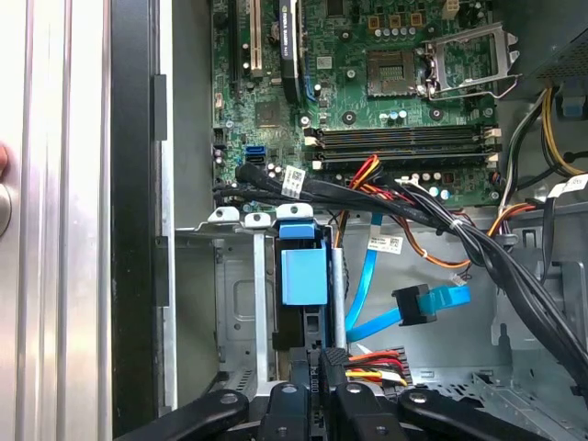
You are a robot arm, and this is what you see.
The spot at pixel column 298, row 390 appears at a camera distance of 4 inches.
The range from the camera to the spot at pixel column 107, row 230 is 14 inches.
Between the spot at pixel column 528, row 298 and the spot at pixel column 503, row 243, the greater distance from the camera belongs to the spot at pixel column 503, row 243.
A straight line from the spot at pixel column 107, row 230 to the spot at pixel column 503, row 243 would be 14 inches long.
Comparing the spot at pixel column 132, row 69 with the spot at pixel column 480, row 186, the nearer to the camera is the spot at pixel column 132, row 69.
